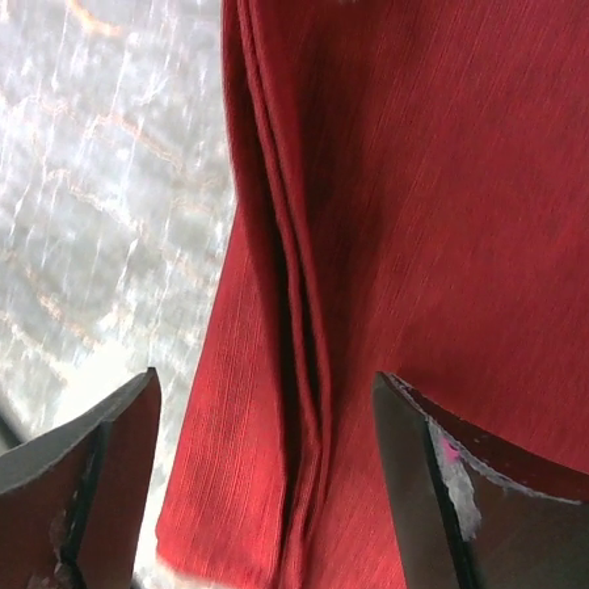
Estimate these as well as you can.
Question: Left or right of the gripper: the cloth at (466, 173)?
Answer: Easy: right.

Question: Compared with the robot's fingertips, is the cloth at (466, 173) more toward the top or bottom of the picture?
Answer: The cloth at (466, 173) is closer to the top edge than the robot's fingertips.

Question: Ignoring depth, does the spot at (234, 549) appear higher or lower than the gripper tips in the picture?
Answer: The spot at (234, 549) is lower in the picture.

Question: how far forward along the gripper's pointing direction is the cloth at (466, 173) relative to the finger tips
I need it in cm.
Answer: Close to 4.1 cm.

